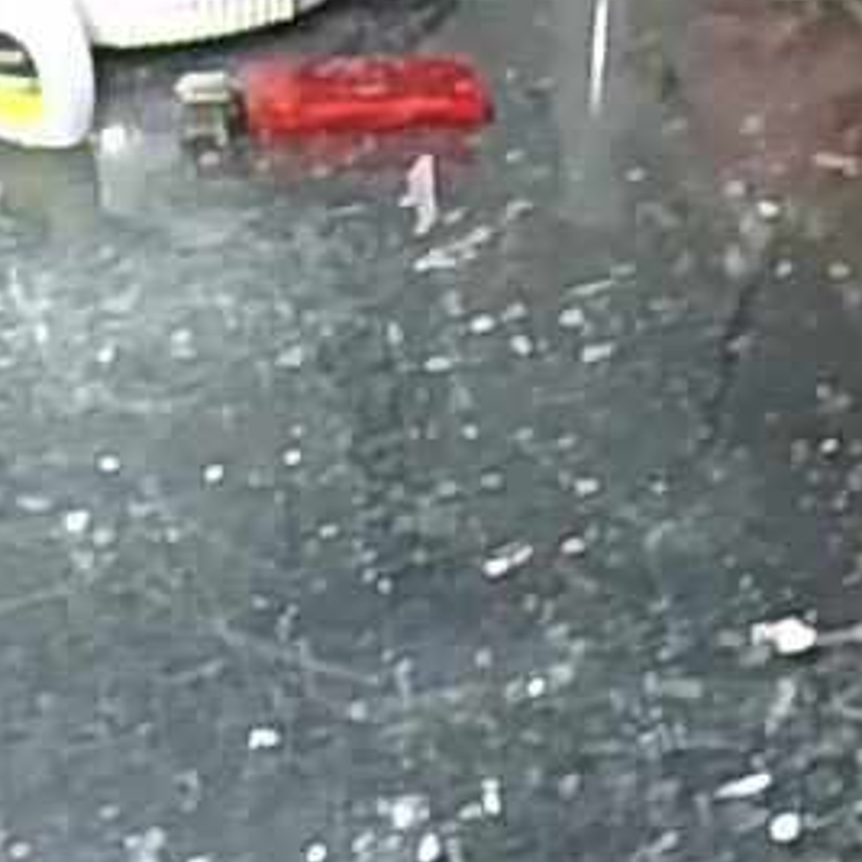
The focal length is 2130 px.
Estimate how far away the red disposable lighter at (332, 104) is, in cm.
58.8
